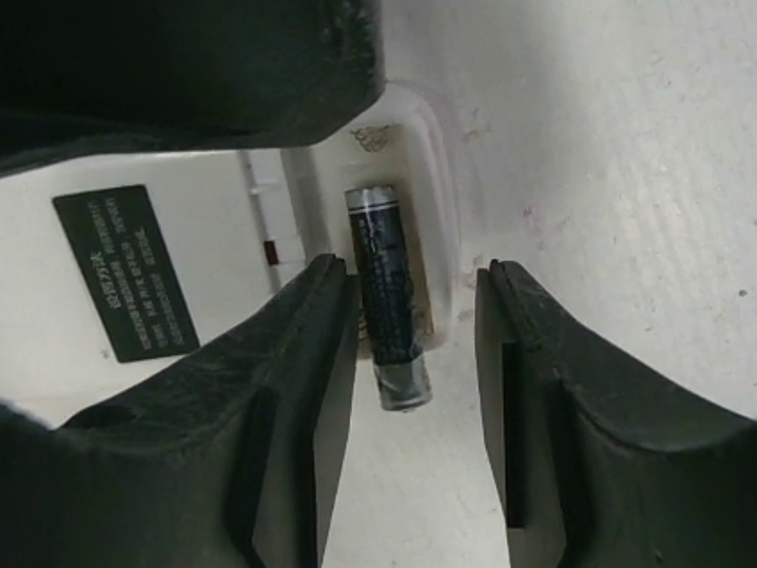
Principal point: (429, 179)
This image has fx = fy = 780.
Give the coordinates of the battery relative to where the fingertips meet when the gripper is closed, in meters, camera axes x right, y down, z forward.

-0.006, -0.007, -0.009

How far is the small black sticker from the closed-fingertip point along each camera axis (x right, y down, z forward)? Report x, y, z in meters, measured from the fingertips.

-0.054, -0.012, -0.013

